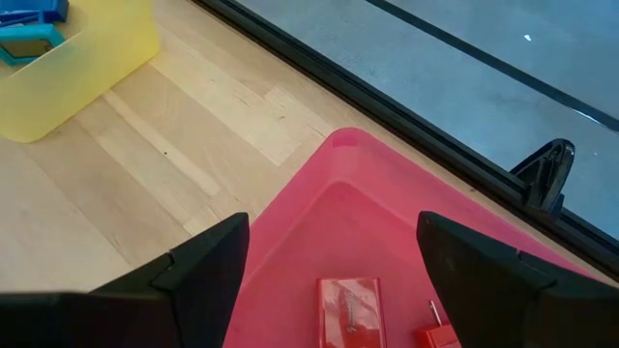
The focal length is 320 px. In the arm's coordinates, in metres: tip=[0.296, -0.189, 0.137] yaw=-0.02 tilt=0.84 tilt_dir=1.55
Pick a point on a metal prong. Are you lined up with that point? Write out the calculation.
Metal prong: pixel (432, 307)
Spot straight below the gripper: (322, 281)
Offset right in the picture ≈ 0.085 m
Offset up in the picture ≈ -0.014 m
Picture right, in the arm's axes = (cos(yaw), sin(yaw)) = (cos(-0.02), sin(-0.02)) = (1.000, -0.020)
Picture up, in the arm's axes = (-sin(yaw), cos(yaw)) = (0.020, 1.000)
Move = offset right * picture right + offset up * picture up = 0.085 * (1.000, -0.020) + (-0.014) * (0.020, 1.000) = (0.085, -0.016) m
Target = tip + move = (0.296, -0.189) + (0.085, -0.016) = (0.381, -0.205) m
Distance to move = sqrt(0.085^2 + (-0.016)^2) = 0.086 m
Lined up (within 0.02 m)? 0.086 >= 0.02, so no
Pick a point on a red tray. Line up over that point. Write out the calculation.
Red tray: pixel (334, 227)
Spot straight below the gripper: (322, 281)
Offset right in the picture ≈ 0.012 m
Offset up in the picture ≈ 0.048 m
Picture right, in the arm's axes = (cos(yaw), sin(yaw)) = (cos(-0.02), sin(-0.02)) = (1.000, -0.020)
Picture up, in the arm's axes = (-sin(yaw), cos(yaw)) = (0.020, 1.000)
Move = offset right * picture right + offset up * picture up = 0.012 * (1.000, -0.020) + 0.048 * (0.020, 1.000) = (0.013, 0.048) m
Target = tip + move = (0.296, -0.189) + (0.013, 0.048) = (0.309, -0.141) m
Distance to move = sqrt(0.013^2 + 0.048^2) = 0.050 m
Lined up before moving (within 0.02 m)? 0.050 >= 0.02, so no
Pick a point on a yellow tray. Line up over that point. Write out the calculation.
Yellow tray: pixel (48, 88)
Spot straight below the gripper: (322, 281)
Offset right in the picture ≈ -0.234 m
Offset up in the picture ≈ 0.154 m
Picture right, in the arm's axes = (cos(yaw), sin(yaw)) = (cos(-0.02), sin(-0.02)) = (1.000, -0.020)
Picture up, in the arm's axes = (-sin(yaw), cos(yaw)) = (0.020, 1.000)
Move = offset right * picture right + offset up * picture up = -0.234 * (1.000, -0.020) + 0.154 * (0.020, 1.000) = (-0.231, 0.159) m
Target = tip + move = (0.296, -0.189) + (-0.231, 0.159) = (0.065, -0.030) m
Distance to move = sqrt((-0.231)^2 + 0.159^2) = 0.280 m
Lined up before moving (within 0.02 m)? 0.280 >= 0.02, so no
